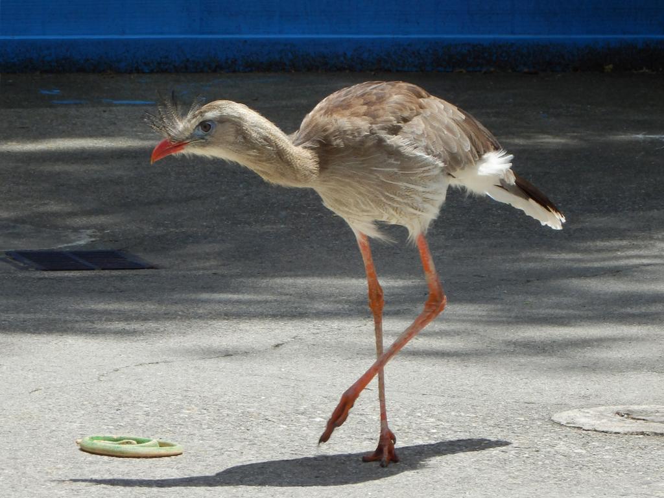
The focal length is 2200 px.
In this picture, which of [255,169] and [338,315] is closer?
[255,169]

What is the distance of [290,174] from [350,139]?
15.7 inches

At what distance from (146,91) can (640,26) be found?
7.70 metres

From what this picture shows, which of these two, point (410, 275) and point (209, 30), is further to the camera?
point (209, 30)

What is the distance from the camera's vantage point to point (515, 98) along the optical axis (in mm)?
26797

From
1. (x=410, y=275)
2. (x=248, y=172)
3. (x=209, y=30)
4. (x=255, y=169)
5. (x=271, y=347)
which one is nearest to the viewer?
(x=255, y=169)

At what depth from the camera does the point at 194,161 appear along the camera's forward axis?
20.5 m

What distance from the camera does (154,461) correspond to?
28.0ft

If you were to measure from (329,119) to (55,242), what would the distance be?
718 cm

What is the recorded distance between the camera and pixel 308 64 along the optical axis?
3039 cm

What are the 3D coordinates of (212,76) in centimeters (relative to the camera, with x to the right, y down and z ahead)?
(-161, -233, 2961)

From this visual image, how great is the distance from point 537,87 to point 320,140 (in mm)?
19613

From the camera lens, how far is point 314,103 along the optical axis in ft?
84.6

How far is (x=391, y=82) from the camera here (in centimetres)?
1011

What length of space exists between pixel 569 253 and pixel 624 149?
646 cm

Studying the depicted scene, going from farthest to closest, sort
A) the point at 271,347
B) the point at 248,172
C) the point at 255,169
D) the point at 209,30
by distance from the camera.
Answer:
the point at 209,30 > the point at 248,172 > the point at 271,347 > the point at 255,169

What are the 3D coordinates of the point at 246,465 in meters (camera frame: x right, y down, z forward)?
(-0.33, 0.84, 8.53)

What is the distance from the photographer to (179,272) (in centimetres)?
1462

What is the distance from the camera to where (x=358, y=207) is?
9.20 metres

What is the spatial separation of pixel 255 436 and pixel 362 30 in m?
22.0

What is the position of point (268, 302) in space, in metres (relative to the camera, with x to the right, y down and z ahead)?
(-0.38, 0.32, 13.31)

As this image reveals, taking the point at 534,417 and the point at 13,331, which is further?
the point at 13,331

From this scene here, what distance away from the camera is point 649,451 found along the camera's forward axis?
880 centimetres
